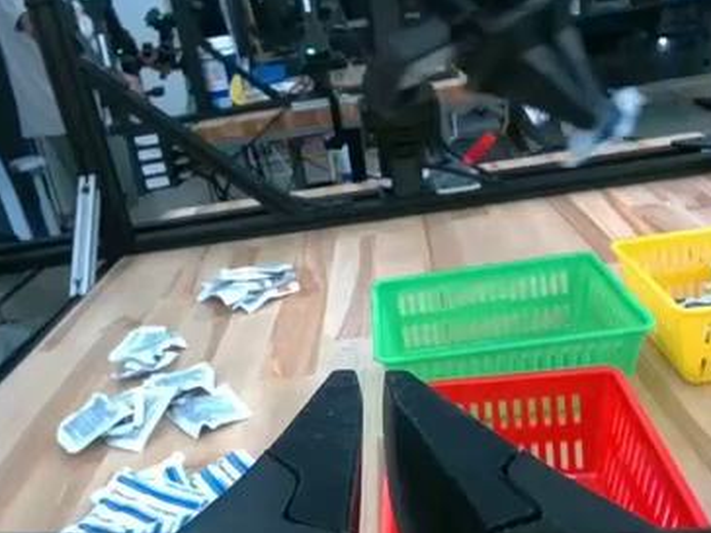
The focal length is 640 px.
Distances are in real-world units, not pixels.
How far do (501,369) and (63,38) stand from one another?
596 millimetres

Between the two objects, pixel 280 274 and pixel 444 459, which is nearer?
pixel 444 459

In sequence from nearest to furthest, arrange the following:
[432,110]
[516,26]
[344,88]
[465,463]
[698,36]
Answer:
[465,463] → [516,26] → [432,110] → [344,88] → [698,36]

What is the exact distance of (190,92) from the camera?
1.861m

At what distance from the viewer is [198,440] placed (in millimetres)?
392

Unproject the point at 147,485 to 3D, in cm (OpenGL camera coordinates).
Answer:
(-11.2, -11.8, -32.9)

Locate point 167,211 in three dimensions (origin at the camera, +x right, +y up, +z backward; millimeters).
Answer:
(-269, 77, -895)

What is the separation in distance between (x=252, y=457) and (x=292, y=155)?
141.5cm

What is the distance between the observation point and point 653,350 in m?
0.416

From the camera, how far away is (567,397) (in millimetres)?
307

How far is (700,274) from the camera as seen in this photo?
0.445m

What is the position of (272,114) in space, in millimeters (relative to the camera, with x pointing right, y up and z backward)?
(-228, 412, -1739)

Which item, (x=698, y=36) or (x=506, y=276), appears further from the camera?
(x=698, y=36)

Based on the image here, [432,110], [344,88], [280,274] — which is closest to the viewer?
[280,274]

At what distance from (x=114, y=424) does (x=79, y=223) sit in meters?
0.389

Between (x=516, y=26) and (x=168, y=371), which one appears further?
(x=168, y=371)

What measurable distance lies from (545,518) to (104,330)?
1.874 feet

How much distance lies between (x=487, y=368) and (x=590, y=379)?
57 mm

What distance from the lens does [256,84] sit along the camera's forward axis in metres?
1.854

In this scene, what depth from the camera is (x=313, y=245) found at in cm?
70.9

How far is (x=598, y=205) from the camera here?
0.692m

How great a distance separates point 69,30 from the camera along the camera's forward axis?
0.679 meters

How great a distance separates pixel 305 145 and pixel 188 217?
96.7 cm
